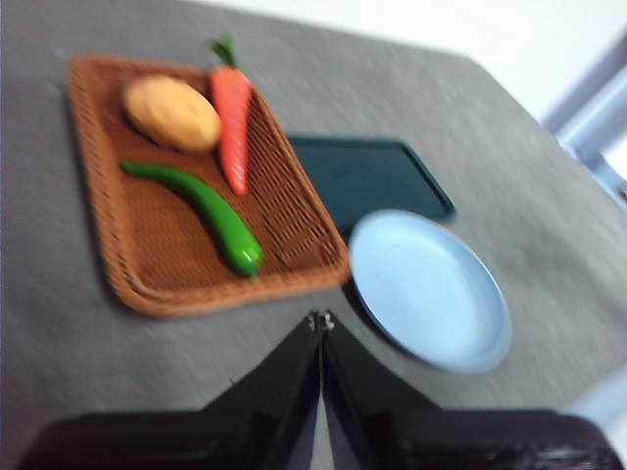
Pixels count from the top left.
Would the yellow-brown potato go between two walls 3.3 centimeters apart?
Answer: No.
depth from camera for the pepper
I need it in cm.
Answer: 40.3 centimeters.
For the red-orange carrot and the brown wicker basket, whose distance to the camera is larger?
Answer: The red-orange carrot.
